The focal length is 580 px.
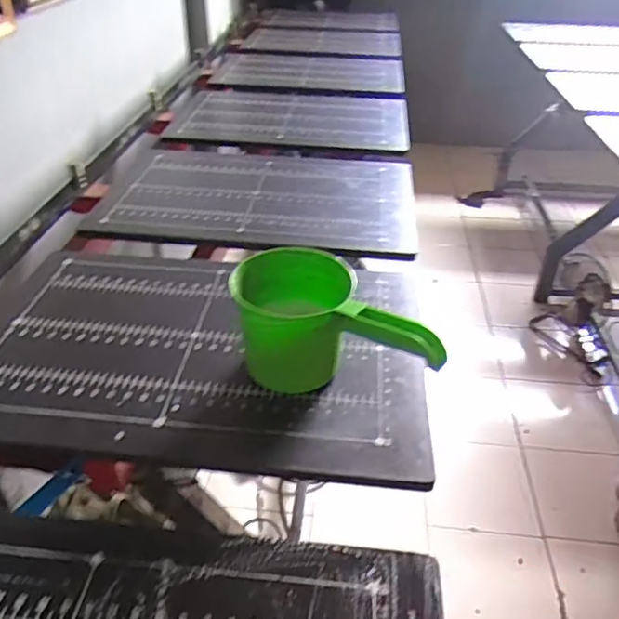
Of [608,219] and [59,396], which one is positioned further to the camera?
[608,219]

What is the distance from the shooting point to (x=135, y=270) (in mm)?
943

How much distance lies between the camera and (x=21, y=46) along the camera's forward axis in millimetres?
1426

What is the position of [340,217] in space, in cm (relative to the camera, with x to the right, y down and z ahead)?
(6.0, -17.9, 112.8)

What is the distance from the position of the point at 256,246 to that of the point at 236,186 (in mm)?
242

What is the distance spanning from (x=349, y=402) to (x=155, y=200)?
2.213 feet

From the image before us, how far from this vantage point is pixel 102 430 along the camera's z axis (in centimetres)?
65.7

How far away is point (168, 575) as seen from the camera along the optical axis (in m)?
0.517

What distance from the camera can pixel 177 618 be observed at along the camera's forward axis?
486mm

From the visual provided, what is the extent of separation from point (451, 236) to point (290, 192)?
183.6 cm

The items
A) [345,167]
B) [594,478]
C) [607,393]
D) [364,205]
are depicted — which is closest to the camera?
[364,205]

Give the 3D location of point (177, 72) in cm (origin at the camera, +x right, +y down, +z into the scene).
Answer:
(-48.3, -86.9, 213.9)

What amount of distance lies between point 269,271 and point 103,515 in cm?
39.3

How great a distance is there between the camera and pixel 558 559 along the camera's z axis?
1.536 meters

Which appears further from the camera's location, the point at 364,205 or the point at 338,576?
the point at 364,205

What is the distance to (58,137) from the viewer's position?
1.533m

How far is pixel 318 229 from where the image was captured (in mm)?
1070

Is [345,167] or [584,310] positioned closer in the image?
[345,167]

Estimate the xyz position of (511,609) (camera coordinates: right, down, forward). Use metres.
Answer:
(0.494, 0.732, 1.422)

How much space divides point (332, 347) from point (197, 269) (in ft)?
1.163

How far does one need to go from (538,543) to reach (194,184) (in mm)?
1273

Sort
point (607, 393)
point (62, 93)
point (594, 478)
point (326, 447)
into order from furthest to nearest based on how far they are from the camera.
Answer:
point (607, 393), point (594, 478), point (62, 93), point (326, 447)

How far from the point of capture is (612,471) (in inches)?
72.56
